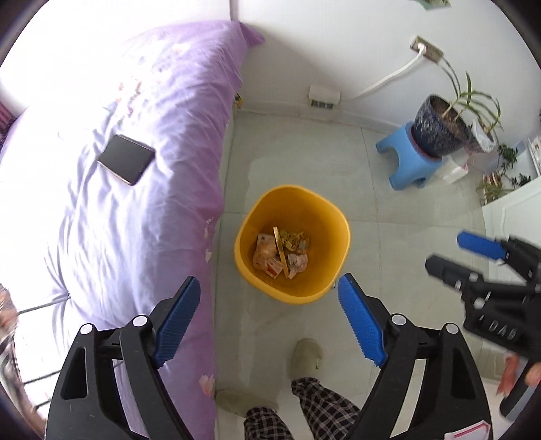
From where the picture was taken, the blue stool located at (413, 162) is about 27.9in away.
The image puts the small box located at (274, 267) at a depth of 22.6in.
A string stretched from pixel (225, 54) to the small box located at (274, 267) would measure 24.0in.
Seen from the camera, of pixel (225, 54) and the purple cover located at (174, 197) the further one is pixel (225, 54).
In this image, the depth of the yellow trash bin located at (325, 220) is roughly 18.8in.
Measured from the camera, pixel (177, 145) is 12.4in away.
